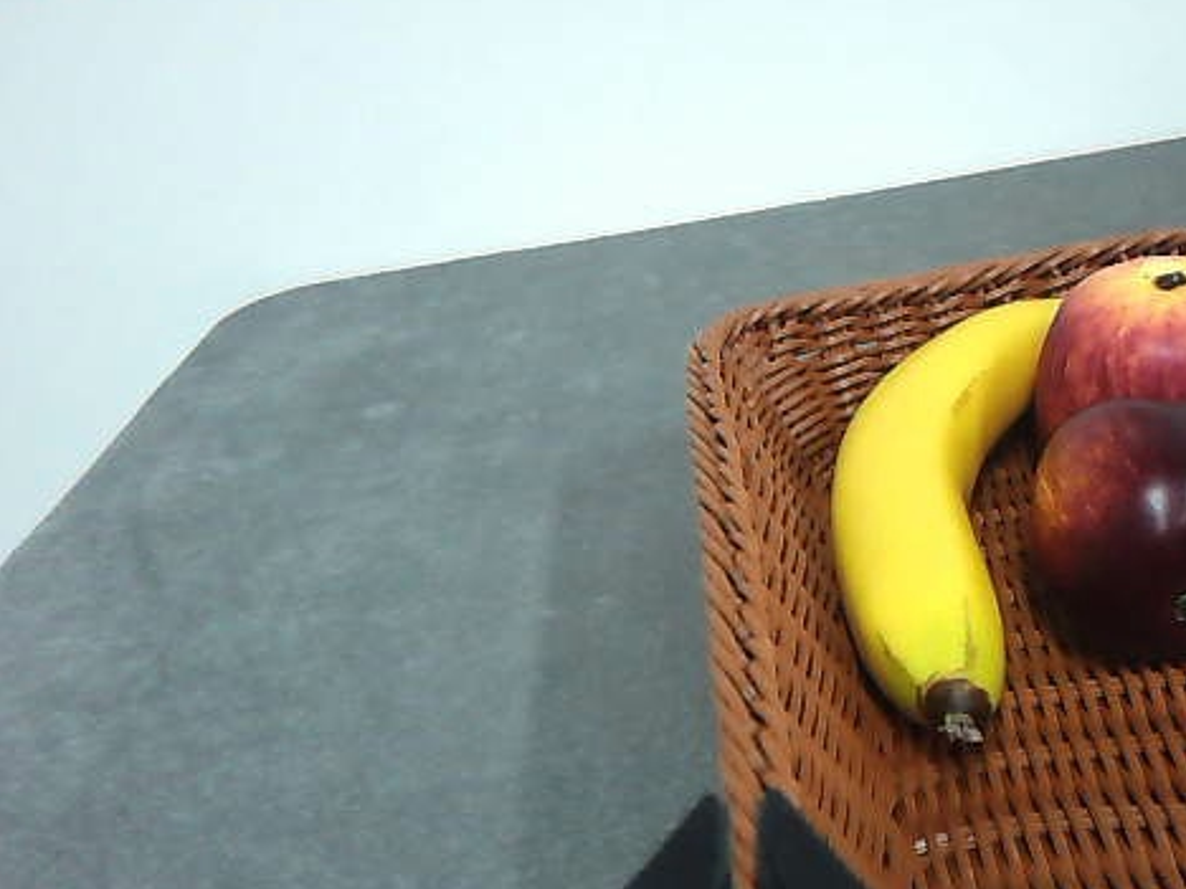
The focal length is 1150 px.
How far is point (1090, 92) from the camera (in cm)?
68.8
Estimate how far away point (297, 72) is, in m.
0.648
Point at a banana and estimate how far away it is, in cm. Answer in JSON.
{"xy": [918, 588], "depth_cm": 27.0}
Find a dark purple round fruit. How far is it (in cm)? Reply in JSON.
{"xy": [1166, 517], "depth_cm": 26.8}
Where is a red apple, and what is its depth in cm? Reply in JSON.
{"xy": [1166, 327], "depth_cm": 31.2}
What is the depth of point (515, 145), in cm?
67.6
